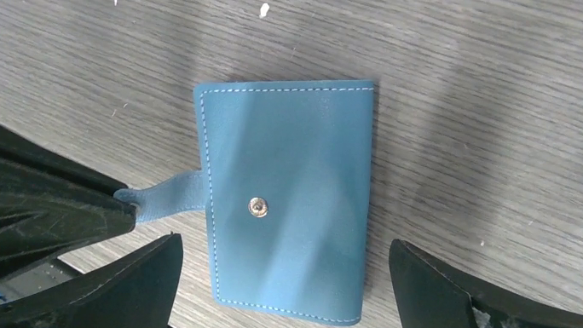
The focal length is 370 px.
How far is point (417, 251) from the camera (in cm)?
12.4
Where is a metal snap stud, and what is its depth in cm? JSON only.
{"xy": [258, 204], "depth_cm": 16.1}
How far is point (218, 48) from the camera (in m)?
0.168
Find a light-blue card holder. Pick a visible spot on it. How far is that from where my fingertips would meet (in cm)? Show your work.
Where the fingertips would meet: at (281, 247), depth ~ 14.9 cm
Light-blue card holder: at (278, 187), depth ~ 15.5 cm
Ahead = object depth - fingertip depth = 15.5 - 14.9 = 0.6 cm
Right of the fingertips ~ -0.2 cm
Down from the fingertips ~ -2.4 cm
Total distance = sqrt(ahead**2 + right**2 + down**2) = sqrt(0.6**2 + (-0.2)**2 + (-2.4)**2) = 2.5 cm
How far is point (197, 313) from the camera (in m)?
0.223
